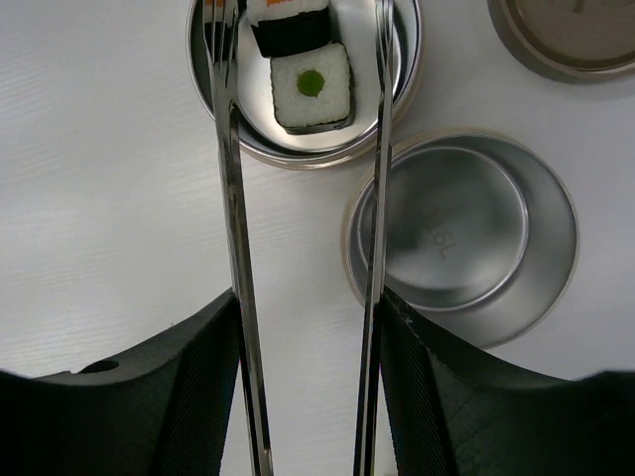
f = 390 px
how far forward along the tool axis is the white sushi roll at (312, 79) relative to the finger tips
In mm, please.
112
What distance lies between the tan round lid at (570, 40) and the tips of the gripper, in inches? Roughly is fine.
8
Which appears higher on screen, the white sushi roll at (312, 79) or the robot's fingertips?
the white sushi roll at (312, 79)
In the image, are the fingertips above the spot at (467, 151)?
no
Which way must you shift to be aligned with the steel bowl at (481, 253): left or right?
right
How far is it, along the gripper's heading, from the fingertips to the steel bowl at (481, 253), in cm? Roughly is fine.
6
